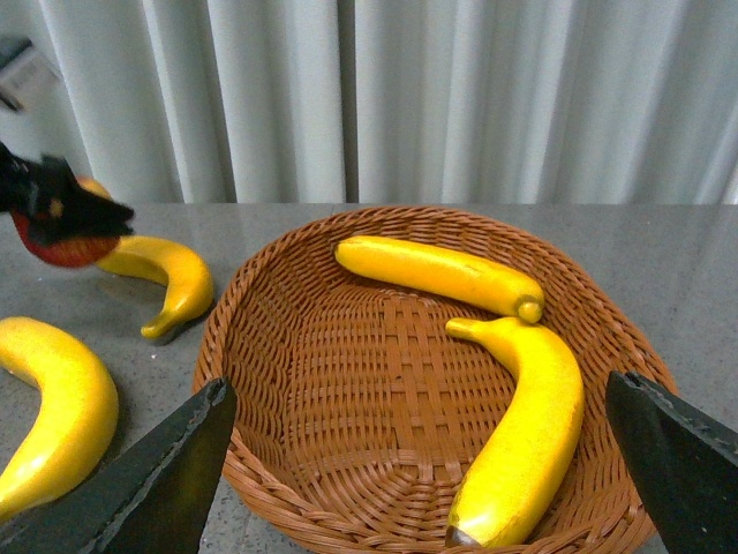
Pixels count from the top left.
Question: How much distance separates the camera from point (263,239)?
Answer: I'd estimate 54 centimetres.

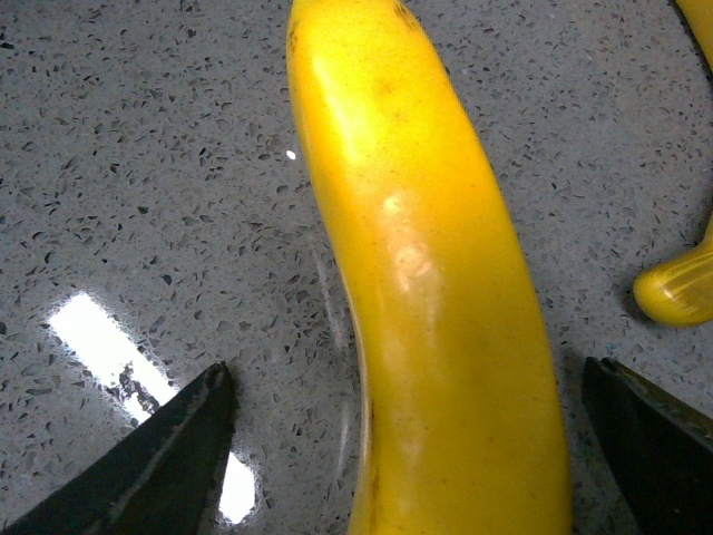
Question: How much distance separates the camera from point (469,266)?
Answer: I'd estimate 8 centimetres.

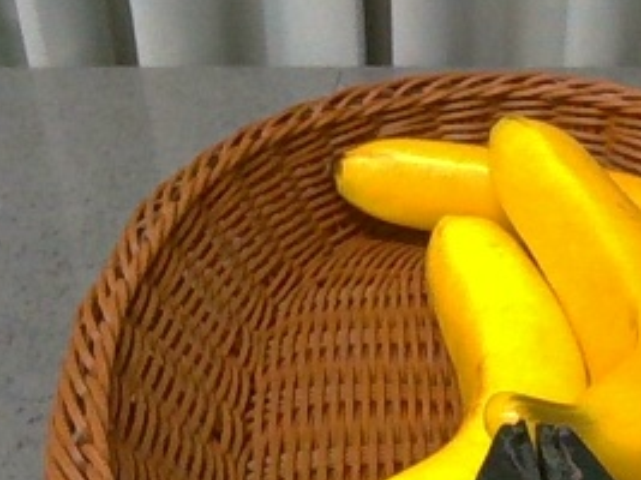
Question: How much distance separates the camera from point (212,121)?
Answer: I'd estimate 58 centimetres.

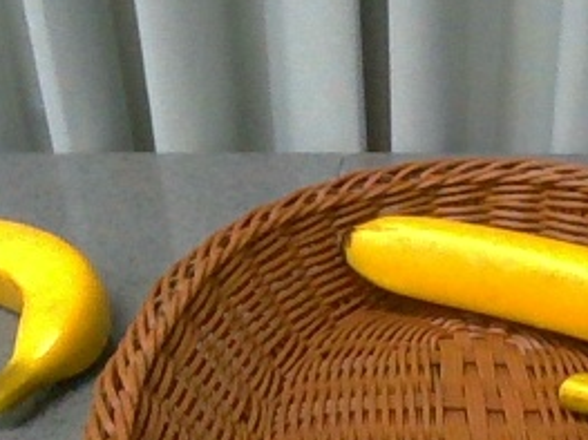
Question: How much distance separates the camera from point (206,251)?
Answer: I'd estimate 38 centimetres.

